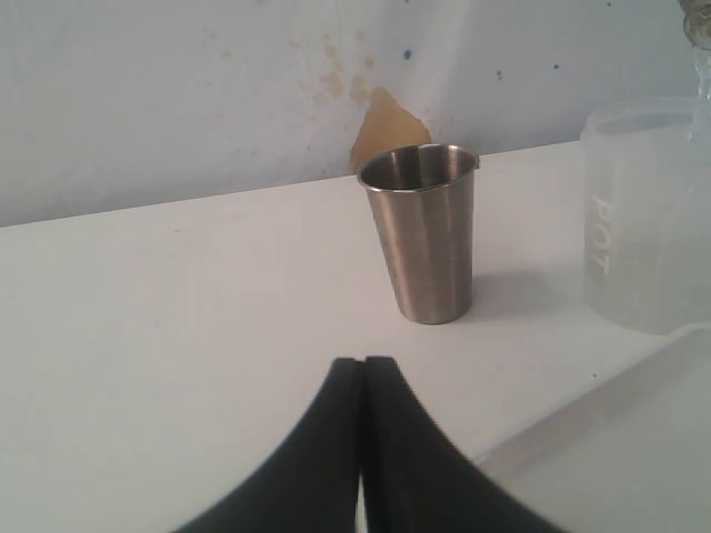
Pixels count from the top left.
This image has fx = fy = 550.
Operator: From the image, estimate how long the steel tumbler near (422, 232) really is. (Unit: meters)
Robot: close to 0.141 m
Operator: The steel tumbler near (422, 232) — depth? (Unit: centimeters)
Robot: About 38.9 cm from the camera.
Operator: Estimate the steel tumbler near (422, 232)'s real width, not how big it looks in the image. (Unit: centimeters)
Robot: Approximately 7.1 cm.
